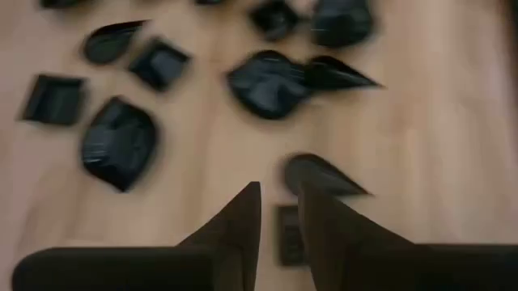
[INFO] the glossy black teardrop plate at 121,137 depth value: 27.8 cm
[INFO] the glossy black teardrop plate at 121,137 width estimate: 7.6 cm
